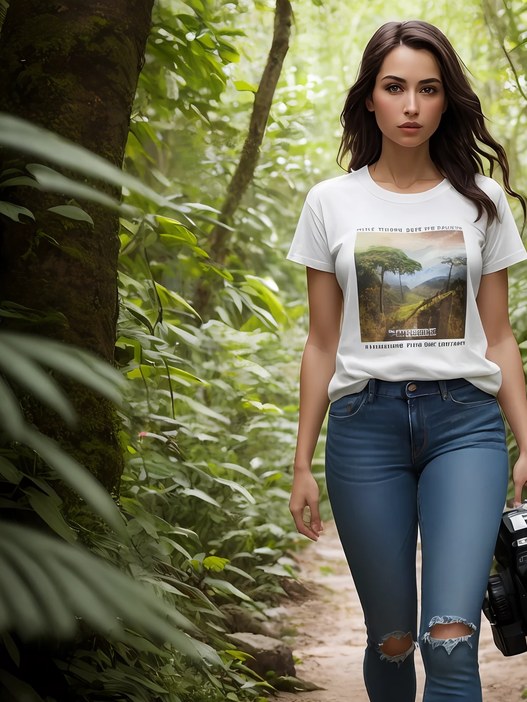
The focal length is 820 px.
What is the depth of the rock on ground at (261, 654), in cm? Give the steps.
Endpoints: (225, 636), (294, 675)
Physical size ~ 35.2 cm
Size in pixels = sqrt((294 - 225)**2 + (675 - 636)**2) = 79 px
Distance = focal length * physical size / size in pixels = 820 * 35.2 / 79 = 365.4 cm
